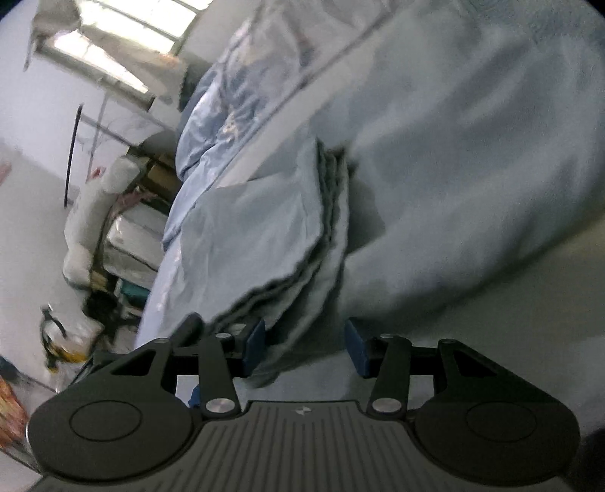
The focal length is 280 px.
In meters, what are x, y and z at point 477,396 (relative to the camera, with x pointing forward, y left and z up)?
(0.054, -0.043, -0.034)

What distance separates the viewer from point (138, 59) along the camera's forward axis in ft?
3.330

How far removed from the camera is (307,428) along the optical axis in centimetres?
5.1

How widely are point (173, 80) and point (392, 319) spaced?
1567mm

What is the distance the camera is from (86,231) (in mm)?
1322

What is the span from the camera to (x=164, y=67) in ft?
3.614

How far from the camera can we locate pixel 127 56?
98.6 centimetres

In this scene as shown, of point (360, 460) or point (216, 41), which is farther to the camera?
point (216, 41)

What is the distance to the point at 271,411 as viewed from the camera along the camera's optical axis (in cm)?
5.7

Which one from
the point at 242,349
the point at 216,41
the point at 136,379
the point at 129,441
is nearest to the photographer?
the point at 129,441

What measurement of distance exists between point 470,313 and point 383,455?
102 mm

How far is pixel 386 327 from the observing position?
0.126 m

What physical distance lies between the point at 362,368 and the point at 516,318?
76 mm

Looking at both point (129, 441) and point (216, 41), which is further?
point (216, 41)

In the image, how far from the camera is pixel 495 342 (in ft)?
0.336

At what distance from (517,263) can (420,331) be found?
0.059 m

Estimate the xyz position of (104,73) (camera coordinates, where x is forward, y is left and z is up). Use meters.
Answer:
(1.228, 1.323, 1.232)
